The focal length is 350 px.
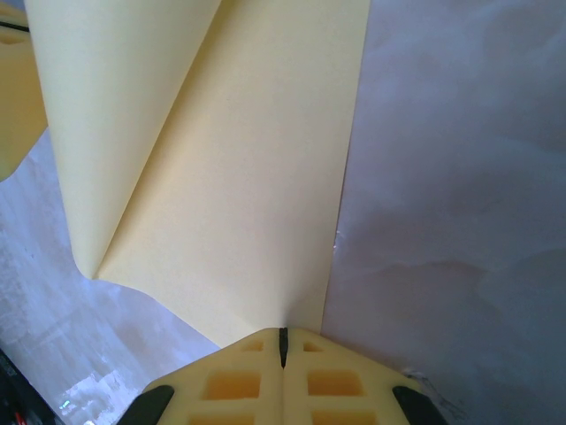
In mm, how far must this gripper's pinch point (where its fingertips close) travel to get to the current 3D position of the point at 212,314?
31

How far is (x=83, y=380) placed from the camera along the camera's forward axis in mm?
225

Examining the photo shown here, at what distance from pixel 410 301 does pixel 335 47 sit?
5.1 centimetres

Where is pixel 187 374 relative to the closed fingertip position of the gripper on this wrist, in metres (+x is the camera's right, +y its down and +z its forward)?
(-0.019, -0.004, -0.025)

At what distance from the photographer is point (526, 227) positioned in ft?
0.176

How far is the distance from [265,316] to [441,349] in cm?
4.7

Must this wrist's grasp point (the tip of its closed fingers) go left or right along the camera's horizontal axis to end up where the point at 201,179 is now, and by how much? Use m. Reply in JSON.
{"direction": "left", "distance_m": 0.023}

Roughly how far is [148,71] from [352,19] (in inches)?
1.68

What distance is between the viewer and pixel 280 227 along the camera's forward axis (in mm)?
84

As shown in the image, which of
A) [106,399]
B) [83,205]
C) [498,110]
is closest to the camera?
[498,110]

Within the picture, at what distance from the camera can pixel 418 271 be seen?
66 millimetres

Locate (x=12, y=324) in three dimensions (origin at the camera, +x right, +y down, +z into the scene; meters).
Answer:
(-0.240, 0.096, 0.306)

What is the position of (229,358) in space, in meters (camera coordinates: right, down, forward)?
(-0.011, 0.030, 0.074)

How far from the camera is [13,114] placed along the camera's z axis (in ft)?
0.288

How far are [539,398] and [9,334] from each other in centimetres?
41.5

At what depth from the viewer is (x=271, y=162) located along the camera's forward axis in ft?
0.263

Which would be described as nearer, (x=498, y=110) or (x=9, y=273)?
(x=498, y=110)

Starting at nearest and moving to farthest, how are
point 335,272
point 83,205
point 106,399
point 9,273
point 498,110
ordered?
point 498,110 → point 335,272 → point 83,205 → point 106,399 → point 9,273

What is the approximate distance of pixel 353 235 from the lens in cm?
7.3

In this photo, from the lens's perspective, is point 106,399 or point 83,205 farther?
point 106,399

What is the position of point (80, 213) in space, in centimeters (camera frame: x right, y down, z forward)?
(-6.2, -0.1, 10.5)

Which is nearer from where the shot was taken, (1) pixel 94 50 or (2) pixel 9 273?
(1) pixel 94 50

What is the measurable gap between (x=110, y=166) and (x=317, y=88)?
0.190 feet

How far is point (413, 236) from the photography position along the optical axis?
6.5cm

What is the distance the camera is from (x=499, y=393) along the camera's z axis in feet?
0.210

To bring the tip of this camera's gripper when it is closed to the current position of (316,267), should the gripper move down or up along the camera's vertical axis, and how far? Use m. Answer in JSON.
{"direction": "up", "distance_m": 0.023}

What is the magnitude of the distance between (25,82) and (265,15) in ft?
0.215
